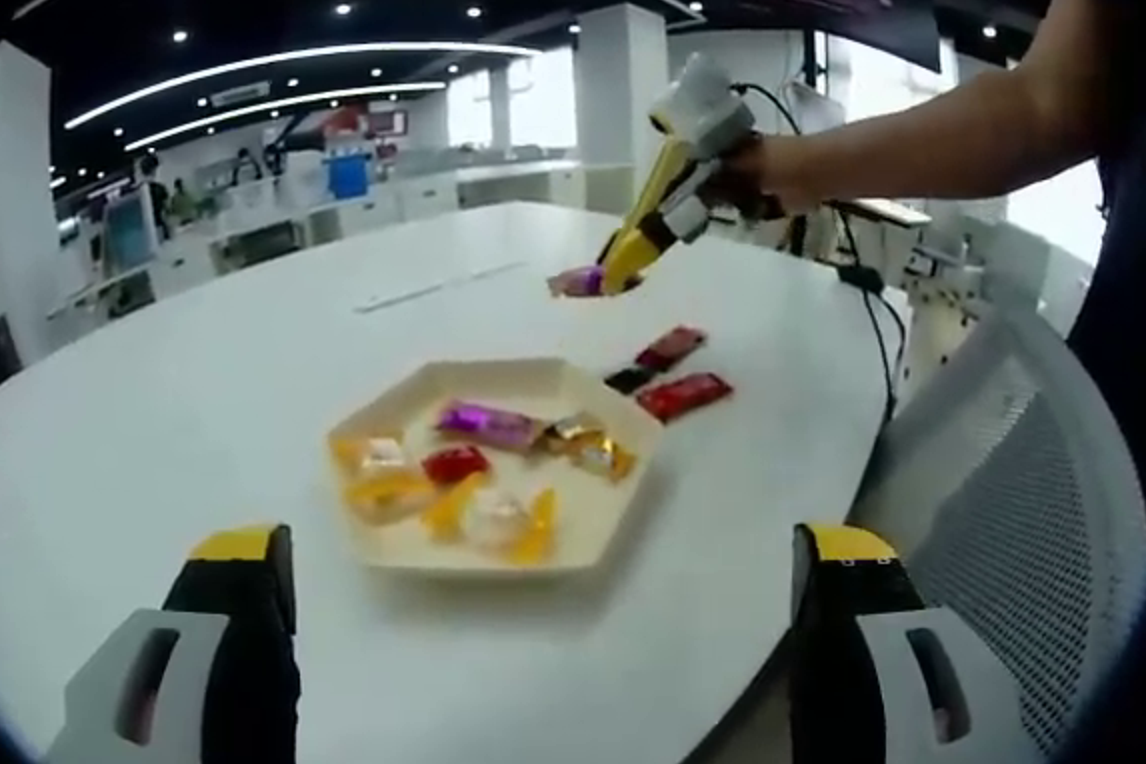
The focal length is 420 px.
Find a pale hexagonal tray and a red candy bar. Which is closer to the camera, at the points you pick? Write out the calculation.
Pale hexagonal tray: pixel (541, 389), depth ≈ 34.3 cm
Red candy bar: pixel (461, 461), depth ≈ 26.2 cm
Depths: 26.2 < 34.3
Answer: red candy bar
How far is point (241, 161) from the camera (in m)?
4.282
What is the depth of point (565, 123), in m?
4.910
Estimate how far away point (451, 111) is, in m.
5.600
